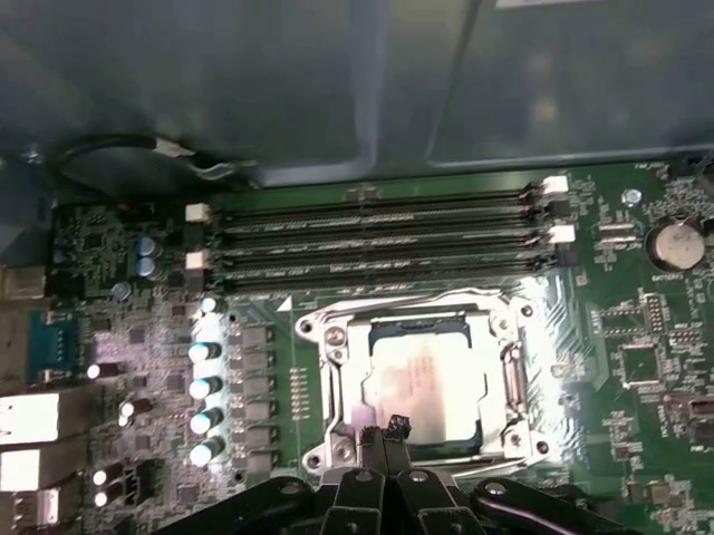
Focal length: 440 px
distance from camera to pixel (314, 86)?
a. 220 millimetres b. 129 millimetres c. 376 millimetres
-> b
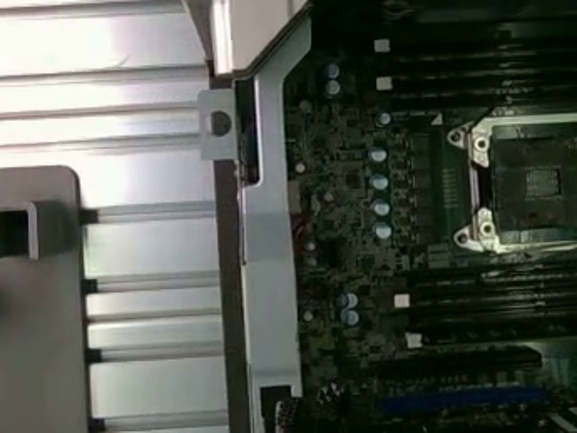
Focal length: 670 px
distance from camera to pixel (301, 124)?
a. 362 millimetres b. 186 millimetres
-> a
